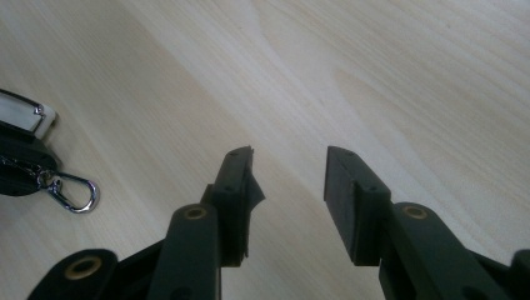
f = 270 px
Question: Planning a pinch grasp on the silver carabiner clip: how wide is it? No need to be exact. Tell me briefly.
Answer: Looks like 20 mm.

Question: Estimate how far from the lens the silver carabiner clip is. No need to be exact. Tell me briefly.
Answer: Close to 175 mm.

